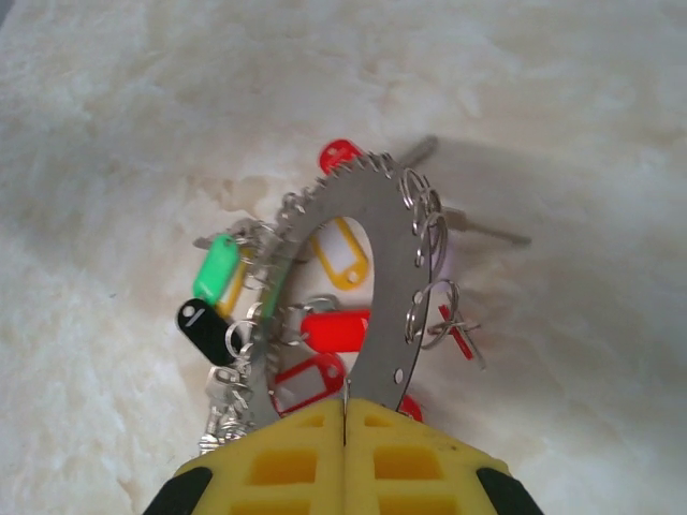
Question: Should the operator aim the camera further right or left to frame the green tag at pixel column 222, row 258 in the middle?
Answer: left

Question: Rotate the picture so its right edge becomes the top. Is the green tag at pixel column 222, row 258 now below or above the red tag at pixel column 339, row 150?
Answer: below

